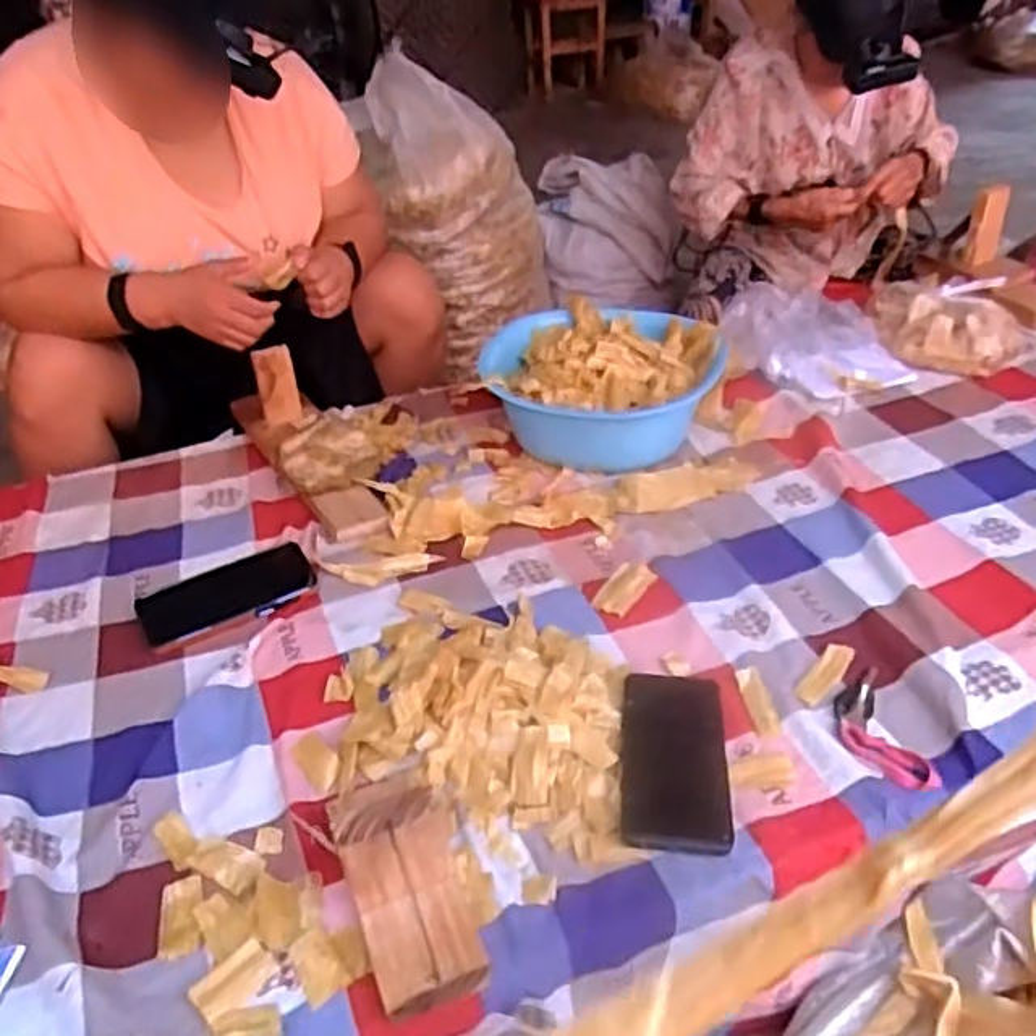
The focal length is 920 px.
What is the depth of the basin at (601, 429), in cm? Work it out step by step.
Opposite edges: (475, 365), (726, 365)
Actual span parallel to the image plane ≈ 30.1 cm
Span in pixels = 726 - 475 = 251 px
Depth = focal length · actual span / span in pixels = 920 · 30.1 / 251 = 110.3 cm
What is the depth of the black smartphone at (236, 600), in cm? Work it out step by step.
Opposite edges: (140, 626), (311, 564)
Actual span parallel to the image plane ≈ 17.8 cm
Span in pixels = √((311 - 140)² + (626 - 564)²) = 182 px
Depth = focal length · actual span / span in pixels = 920 · 17.8 / 182 = 90.0 cm
